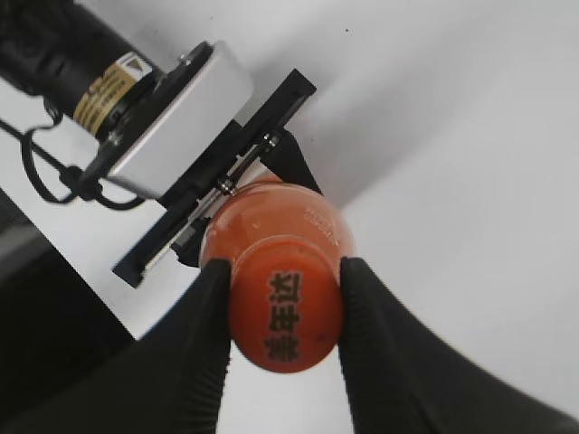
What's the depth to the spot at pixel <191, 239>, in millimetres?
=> Looks like 258 mm.
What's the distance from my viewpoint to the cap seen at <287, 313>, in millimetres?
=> About 103 mm from the camera.
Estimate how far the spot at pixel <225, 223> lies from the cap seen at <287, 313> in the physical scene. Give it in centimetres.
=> Estimated: 5.9 cm.
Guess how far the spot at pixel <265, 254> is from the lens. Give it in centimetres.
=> The camera is 10.5 cm from the spot at pixel <265, 254>.
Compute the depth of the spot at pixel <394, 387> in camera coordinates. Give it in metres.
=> The depth is 0.066 m.
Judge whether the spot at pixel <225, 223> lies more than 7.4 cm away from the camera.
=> yes
